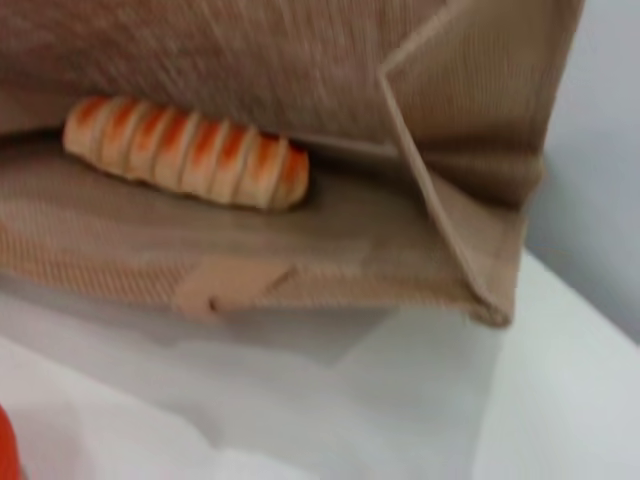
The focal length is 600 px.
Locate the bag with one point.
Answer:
(330, 241)

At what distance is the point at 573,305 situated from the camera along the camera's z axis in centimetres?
33.6
